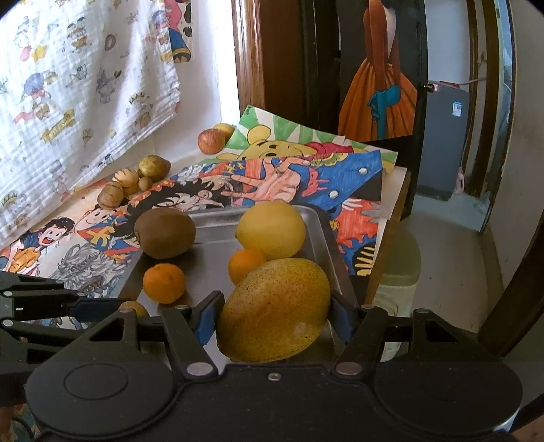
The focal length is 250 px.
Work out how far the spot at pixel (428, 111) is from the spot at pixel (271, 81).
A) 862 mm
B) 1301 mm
B
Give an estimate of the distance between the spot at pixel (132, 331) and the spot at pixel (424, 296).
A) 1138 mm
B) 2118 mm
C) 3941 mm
A
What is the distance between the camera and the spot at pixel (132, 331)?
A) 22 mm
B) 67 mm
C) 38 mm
B
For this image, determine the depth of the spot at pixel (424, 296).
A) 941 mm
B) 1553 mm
A
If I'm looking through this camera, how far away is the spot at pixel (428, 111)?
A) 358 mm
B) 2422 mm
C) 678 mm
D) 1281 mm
D
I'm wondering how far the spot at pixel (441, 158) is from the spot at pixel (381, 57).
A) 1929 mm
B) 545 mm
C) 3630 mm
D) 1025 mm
D
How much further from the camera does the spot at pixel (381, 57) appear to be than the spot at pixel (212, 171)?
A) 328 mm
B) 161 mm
A
